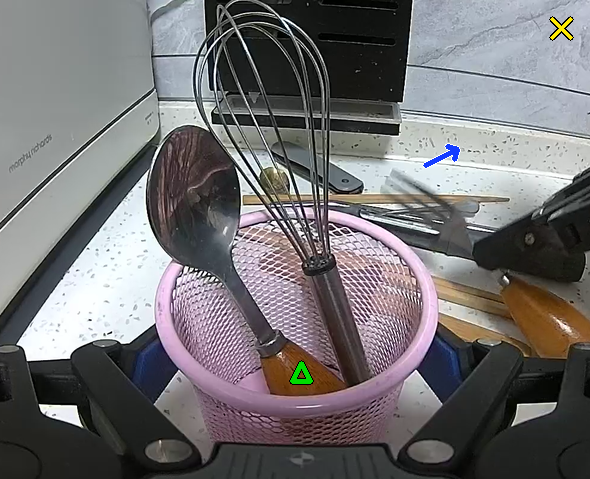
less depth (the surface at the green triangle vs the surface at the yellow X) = The surface at the green triangle
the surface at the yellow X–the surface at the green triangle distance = 331 mm
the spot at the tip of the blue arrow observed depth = 357 mm
